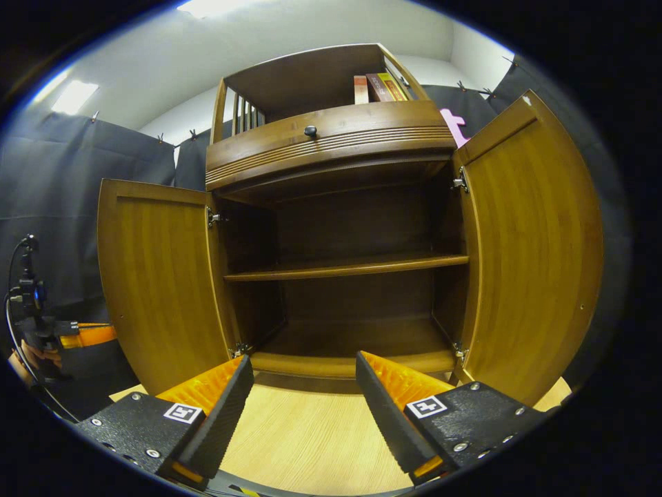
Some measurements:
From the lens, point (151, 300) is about 0.312 m away.
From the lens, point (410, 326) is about 0.715 m away.
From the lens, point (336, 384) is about 0.549 m away.
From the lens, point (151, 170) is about 0.857 m away.
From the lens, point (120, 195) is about 0.248 m away.
